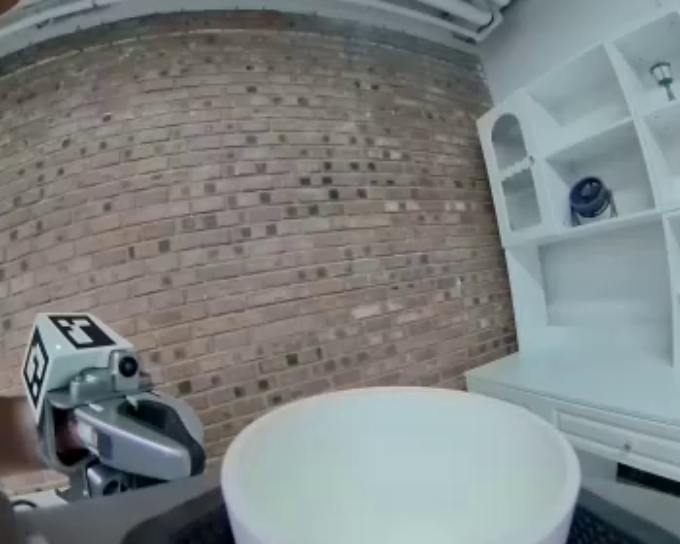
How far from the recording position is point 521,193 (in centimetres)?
120.5

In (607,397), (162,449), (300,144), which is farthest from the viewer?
(300,144)

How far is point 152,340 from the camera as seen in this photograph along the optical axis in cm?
92.7

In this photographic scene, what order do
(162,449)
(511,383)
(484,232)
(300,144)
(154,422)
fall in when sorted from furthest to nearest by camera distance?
1. (484,232)
2. (300,144)
3. (511,383)
4. (154,422)
5. (162,449)

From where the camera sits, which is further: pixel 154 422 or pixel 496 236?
pixel 496 236

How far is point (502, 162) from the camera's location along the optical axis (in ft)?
4.017

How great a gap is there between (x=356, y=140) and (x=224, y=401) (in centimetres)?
113.6

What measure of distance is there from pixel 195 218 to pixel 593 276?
1648 mm

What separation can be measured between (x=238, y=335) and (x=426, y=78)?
1.527 m

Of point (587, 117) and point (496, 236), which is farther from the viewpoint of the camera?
point (496, 236)

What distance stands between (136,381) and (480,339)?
138.4 cm

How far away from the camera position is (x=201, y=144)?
107.6 cm

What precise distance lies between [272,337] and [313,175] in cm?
63.0

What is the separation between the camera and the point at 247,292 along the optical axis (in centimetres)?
104.2

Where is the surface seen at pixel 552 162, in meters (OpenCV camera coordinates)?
(0.842, -0.501, 1.015)

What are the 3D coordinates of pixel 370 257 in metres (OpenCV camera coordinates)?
(0.119, -0.060, 1.193)

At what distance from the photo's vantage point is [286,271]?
3.582 feet

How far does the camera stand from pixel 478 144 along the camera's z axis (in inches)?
58.01

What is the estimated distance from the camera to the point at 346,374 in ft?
3.568

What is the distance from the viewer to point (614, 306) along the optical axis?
93.7 centimetres

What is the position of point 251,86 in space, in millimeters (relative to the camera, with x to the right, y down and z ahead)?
(-377, -755, 1160)

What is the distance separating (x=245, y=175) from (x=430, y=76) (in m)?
1.111

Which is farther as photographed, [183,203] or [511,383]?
[183,203]
